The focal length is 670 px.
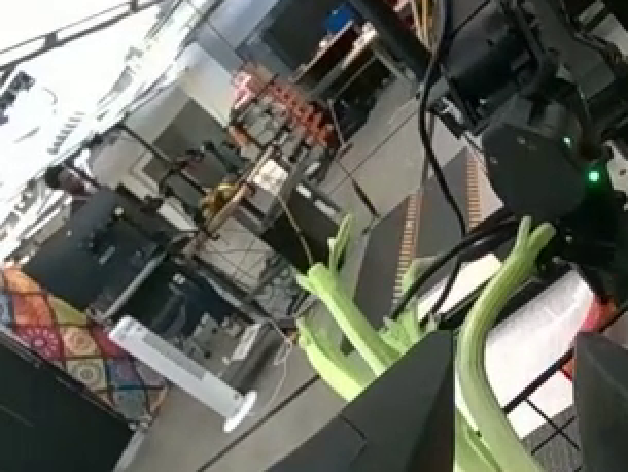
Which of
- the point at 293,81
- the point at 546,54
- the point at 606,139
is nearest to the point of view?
the point at 546,54

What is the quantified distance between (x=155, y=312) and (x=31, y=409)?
48.70 inches

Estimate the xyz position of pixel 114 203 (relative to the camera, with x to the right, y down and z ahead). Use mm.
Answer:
(-1128, -192, 4219)

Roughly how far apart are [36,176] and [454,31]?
4.746m

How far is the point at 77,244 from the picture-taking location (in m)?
4.162

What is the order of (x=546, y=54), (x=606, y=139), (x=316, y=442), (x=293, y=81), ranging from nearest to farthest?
(x=316, y=442) → (x=546, y=54) → (x=606, y=139) → (x=293, y=81)

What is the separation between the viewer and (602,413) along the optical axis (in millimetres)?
83

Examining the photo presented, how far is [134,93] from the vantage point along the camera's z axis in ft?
16.121

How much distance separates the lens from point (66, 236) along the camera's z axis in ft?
13.623

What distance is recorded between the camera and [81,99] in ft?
15.856

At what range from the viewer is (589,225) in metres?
0.466

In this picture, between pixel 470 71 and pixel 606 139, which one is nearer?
pixel 470 71

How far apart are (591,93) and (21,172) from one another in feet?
15.607

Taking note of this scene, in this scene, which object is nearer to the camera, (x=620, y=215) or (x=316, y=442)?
(x=316, y=442)

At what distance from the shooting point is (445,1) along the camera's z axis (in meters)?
0.492

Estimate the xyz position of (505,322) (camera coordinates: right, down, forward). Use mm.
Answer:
(208, 94, 700)

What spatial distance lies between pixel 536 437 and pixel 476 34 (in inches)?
12.92

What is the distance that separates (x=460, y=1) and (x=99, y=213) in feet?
12.922

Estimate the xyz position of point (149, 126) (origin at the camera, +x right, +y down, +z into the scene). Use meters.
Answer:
(-1.093, -0.752, 4.933)

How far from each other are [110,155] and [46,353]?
4.596 feet

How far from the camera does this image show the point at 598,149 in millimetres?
457

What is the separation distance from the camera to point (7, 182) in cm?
480.1

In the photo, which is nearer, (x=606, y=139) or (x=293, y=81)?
(x=606, y=139)
